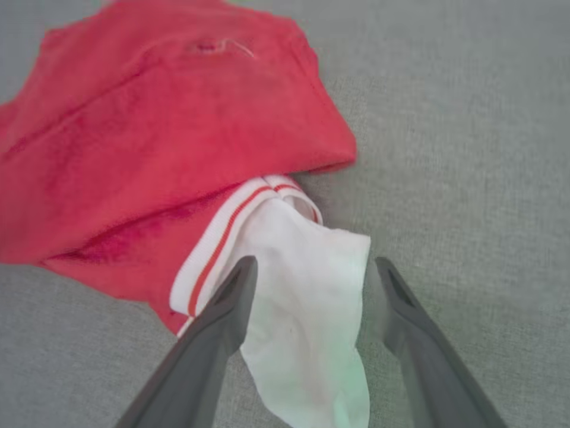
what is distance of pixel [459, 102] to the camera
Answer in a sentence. From where the picture was taken, pixel [459, 102] is about 18.4 centimetres away.
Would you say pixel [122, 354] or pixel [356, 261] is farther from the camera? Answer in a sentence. Out of pixel [122, 354] and pixel [356, 261], the one further from the camera is pixel [122, 354].
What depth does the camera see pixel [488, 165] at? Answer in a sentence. The camera is separated from pixel [488, 165] by 16.8 centimetres.
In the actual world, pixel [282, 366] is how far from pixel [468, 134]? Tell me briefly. Straight-line distance, pixel [282, 366] to pixel [468, 134]: 17.0 centimetres.
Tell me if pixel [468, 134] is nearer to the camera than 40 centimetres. yes
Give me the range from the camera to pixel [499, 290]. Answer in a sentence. Measured from the camera, pixel [499, 290] is 14.7 centimetres away.
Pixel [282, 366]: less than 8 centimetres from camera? no
